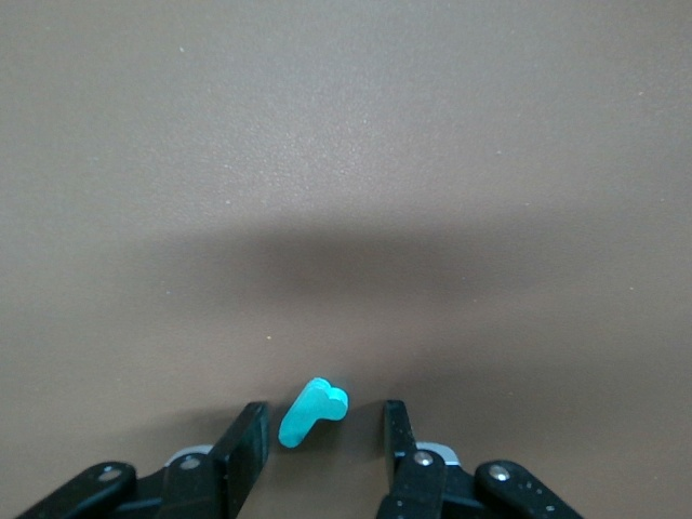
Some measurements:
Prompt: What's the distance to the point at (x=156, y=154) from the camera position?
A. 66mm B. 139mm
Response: B

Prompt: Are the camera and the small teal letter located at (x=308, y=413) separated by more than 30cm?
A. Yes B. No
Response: B

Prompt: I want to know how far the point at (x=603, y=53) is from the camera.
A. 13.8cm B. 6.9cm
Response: A

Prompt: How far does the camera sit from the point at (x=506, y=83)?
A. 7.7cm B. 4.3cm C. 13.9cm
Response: C

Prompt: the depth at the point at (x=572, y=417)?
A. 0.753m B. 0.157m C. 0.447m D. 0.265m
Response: B

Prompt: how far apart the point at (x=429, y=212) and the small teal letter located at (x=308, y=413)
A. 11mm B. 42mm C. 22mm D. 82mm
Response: D

